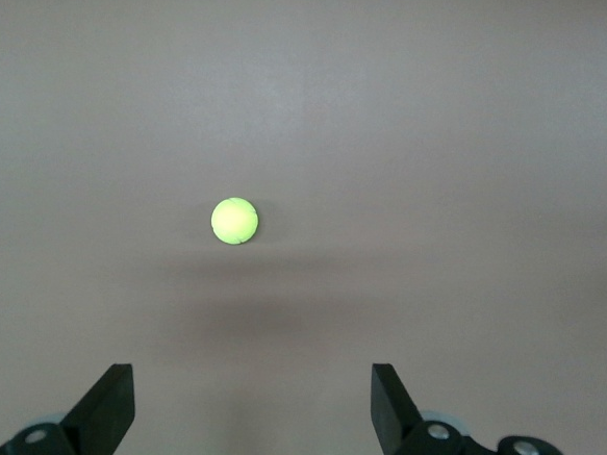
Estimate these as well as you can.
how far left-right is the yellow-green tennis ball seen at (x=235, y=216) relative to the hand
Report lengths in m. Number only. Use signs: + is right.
-0.051
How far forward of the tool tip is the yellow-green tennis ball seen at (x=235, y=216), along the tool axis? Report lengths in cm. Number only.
40.2
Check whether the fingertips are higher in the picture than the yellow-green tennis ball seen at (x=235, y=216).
no
